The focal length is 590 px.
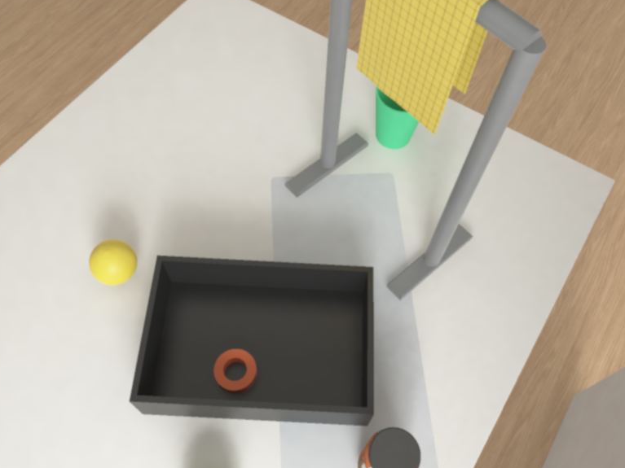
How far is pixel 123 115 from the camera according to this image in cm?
103.1

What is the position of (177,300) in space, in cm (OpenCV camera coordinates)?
(-19.7, 9.7, 86.8)

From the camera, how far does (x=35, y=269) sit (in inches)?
34.98

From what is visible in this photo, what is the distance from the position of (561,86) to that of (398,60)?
1.833 m

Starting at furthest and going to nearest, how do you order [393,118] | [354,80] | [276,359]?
[354,80] → [393,118] → [276,359]

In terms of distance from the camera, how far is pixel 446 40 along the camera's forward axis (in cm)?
57.7

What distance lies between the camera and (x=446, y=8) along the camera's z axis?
553mm

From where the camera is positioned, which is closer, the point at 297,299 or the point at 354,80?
the point at 297,299

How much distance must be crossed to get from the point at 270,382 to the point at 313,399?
62mm

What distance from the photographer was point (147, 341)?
76.5 centimetres

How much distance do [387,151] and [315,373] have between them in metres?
0.402

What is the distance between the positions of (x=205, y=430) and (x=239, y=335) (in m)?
0.135

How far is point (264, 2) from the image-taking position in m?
2.409

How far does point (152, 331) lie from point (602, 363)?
143.6cm

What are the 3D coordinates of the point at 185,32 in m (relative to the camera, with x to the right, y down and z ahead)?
(-0.241, -0.384, 1.130)

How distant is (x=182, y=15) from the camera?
115.1 cm

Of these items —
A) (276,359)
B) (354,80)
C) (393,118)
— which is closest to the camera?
(276,359)

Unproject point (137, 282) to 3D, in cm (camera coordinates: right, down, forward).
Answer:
(-26.0, 7.1, 88.4)

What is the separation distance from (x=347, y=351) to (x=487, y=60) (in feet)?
5.865

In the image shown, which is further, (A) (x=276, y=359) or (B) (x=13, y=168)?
(B) (x=13, y=168)

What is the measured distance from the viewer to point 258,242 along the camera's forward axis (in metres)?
0.921

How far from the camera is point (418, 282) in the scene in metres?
0.883
